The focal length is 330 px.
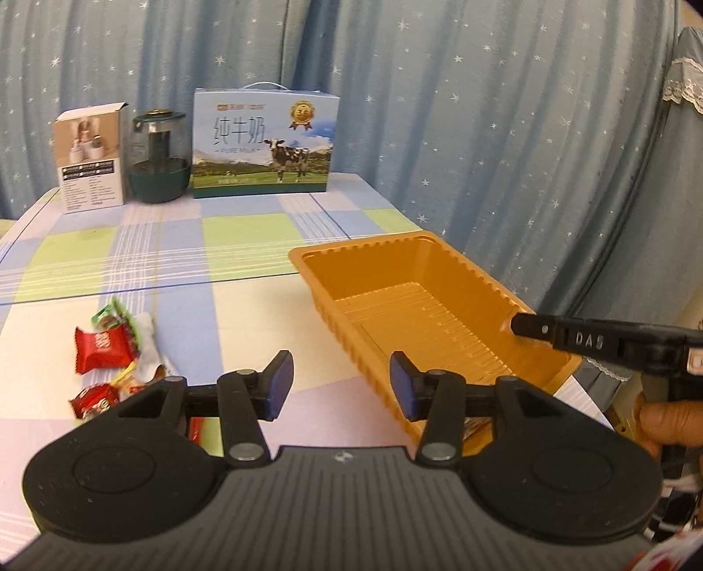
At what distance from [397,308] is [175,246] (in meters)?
0.320

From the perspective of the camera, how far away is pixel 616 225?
36.67 inches

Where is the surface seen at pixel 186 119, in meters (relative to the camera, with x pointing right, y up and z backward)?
(-0.282, 0.287, -0.495)

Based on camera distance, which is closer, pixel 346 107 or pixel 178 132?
pixel 178 132

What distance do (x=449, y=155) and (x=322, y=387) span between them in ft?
2.558

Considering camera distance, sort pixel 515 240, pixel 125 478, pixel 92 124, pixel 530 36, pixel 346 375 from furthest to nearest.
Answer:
pixel 515 240 > pixel 530 36 > pixel 92 124 > pixel 346 375 > pixel 125 478

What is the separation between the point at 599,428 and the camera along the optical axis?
5.5cm

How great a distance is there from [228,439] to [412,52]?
34.79 inches

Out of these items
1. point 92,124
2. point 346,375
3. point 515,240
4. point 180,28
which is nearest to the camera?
point 346,375

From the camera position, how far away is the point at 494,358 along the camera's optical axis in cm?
35.0

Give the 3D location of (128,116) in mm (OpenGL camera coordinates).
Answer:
(-401, 303, -459)

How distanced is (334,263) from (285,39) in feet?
1.885

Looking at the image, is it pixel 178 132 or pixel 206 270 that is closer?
pixel 206 270

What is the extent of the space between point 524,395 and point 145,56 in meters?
0.984

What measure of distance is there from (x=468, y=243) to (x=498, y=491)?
45.73 inches

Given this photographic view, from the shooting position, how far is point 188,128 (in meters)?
0.505

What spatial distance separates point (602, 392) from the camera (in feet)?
3.108

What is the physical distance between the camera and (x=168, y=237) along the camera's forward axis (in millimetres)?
443

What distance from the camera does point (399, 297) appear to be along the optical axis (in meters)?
0.420

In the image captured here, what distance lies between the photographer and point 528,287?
108.3 centimetres

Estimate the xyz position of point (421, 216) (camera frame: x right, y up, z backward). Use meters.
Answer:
(0.233, 0.187, -0.957)

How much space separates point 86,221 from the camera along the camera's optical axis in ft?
1.451

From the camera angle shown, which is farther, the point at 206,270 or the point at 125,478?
the point at 206,270
